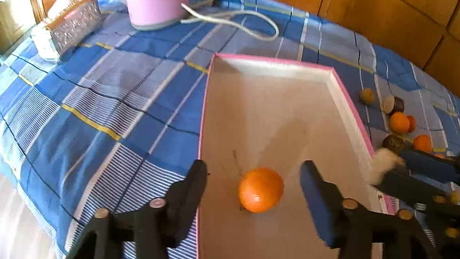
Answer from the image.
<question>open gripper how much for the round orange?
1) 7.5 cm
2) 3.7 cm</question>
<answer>2</answer>
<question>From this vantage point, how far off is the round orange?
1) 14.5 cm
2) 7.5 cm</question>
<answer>1</answer>
